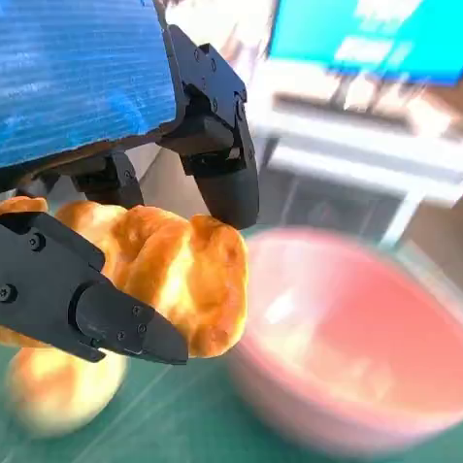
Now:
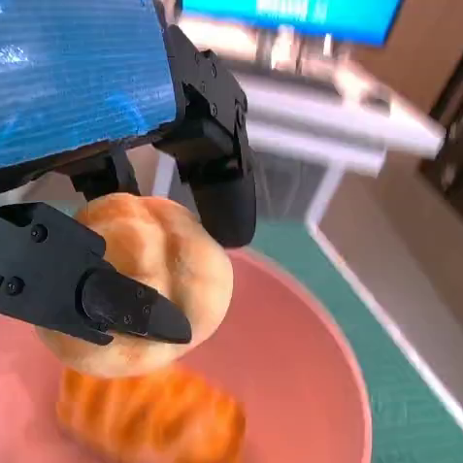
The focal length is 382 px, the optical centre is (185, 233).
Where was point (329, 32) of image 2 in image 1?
[406, 72]
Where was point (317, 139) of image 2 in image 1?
[393, 170]
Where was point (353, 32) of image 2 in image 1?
[430, 72]
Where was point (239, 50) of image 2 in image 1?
[313, 91]
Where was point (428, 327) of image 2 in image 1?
out of view
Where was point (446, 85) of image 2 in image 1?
out of view
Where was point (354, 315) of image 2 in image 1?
hidden
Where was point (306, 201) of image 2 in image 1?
[379, 229]
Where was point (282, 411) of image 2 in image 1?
[404, 371]
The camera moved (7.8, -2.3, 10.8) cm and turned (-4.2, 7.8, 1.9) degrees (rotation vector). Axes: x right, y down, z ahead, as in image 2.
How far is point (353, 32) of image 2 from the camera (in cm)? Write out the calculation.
Same point in image 1: (430, 72)
Lens distortion: small
With the camera's turn undone = (430, 72) rotated by (4.2, -7.8, -1.9) degrees = (363, 44)
Parallax in y = 44 − 32 = 12 px
Pixels from centre = 44 − 233 = -189 px
Depth = (focal length × move down − pixels from centre × move ahead) / parallax = (382 × (-2.3) − (-189) × 10.8) / 12 = (-878.6 − (-2041.2)) / 12 = 1162.6 / 12 = 96.9 cm
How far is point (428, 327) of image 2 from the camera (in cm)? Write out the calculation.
Same point in image 1: out of view, so can't triangulate
Depth by eye ≈ 163.4 cm
